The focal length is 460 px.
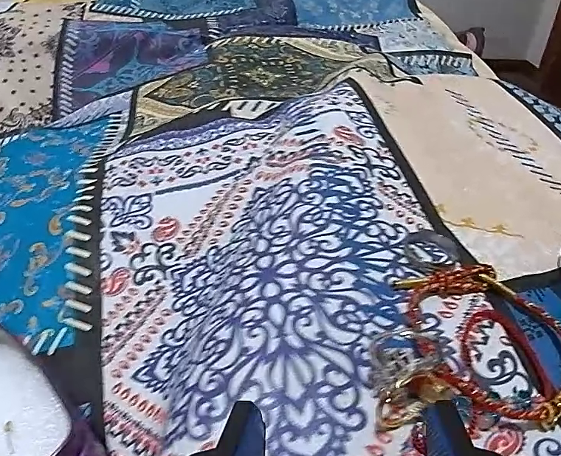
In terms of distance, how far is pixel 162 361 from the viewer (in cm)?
17.6

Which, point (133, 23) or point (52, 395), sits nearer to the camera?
point (52, 395)

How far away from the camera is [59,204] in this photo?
24.2 cm

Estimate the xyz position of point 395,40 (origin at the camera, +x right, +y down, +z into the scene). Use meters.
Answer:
(0.145, -0.260, 0.567)

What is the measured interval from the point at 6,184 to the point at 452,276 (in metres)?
0.289

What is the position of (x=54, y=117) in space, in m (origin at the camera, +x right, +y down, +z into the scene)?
(-0.252, -0.129, 0.450)

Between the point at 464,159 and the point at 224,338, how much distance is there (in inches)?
6.77

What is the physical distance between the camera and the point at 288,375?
13.0 cm

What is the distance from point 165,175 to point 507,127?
243 mm

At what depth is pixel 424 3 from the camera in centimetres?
159.5

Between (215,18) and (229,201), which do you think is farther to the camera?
(215,18)

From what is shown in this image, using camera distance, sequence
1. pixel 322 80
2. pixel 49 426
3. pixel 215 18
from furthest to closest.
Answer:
pixel 215 18 > pixel 322 80 > pixel 49 426

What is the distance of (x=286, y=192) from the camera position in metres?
0.196

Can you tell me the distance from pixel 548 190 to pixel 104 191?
251 millimetres

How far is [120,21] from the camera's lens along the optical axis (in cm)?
56.6

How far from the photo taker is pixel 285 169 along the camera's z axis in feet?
0.720

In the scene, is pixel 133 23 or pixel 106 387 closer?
pixel 106 387

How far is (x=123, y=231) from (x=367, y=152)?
13.0 centimetres

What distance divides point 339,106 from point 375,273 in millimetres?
126

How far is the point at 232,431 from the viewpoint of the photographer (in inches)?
3.84

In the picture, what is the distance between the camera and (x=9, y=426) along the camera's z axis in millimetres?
133

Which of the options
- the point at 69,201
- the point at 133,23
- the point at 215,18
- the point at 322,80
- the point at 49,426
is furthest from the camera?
the point at 215,18

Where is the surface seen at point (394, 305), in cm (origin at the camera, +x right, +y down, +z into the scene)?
(3.9, 2.6, 15.0)
